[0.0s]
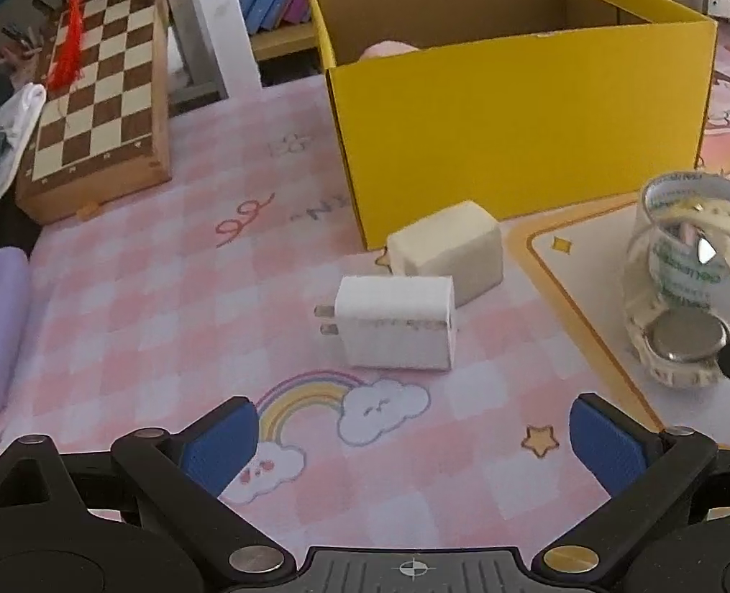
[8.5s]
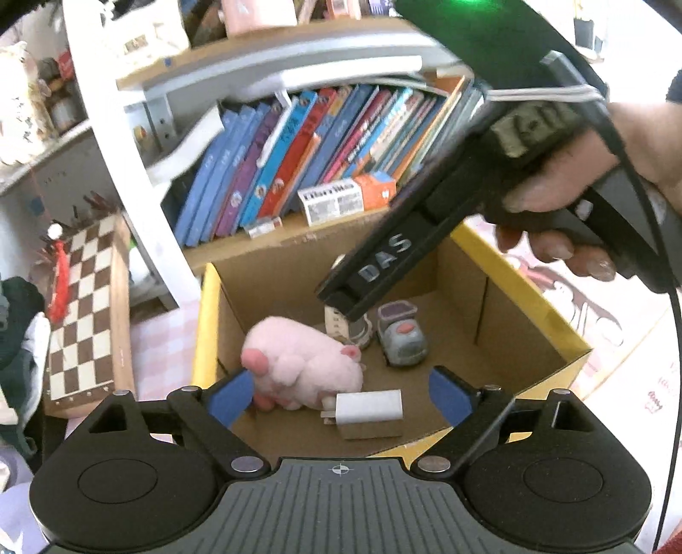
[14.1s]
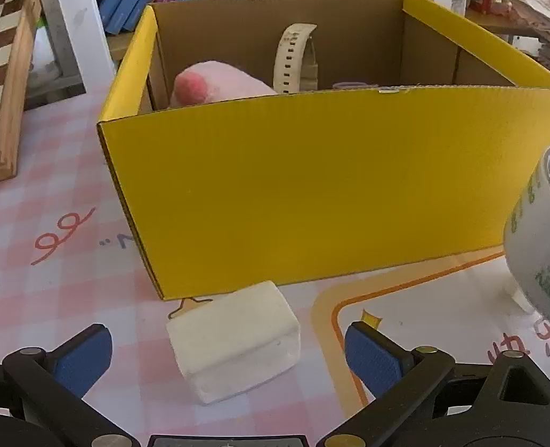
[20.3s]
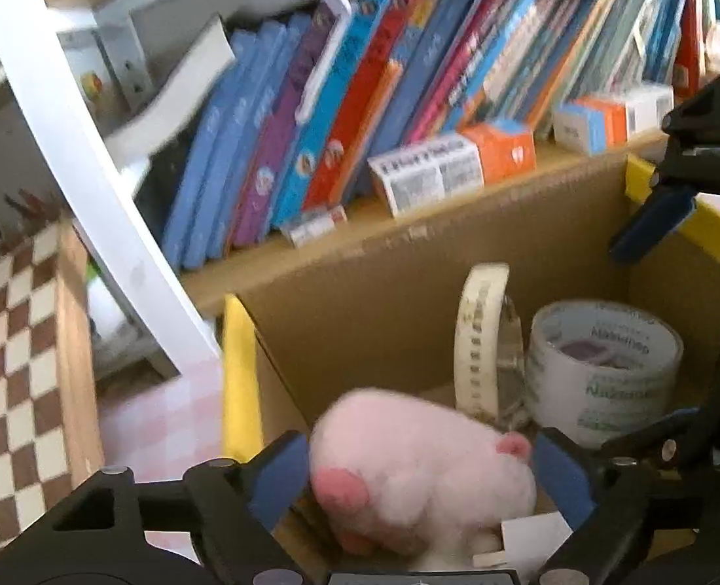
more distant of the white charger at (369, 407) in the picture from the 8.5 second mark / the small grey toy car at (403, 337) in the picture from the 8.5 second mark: small grey toy car
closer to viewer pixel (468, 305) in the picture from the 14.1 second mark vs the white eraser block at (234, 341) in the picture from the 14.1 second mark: white eraser block at (234, 341) in the picture from the 14.1 second mark
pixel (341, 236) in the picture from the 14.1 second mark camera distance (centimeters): 20.2
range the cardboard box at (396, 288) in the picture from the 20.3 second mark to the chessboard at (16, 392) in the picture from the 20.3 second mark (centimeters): 29.0
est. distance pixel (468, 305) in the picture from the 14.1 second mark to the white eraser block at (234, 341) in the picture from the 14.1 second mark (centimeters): 14.1
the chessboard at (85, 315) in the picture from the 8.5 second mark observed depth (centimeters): 30.3
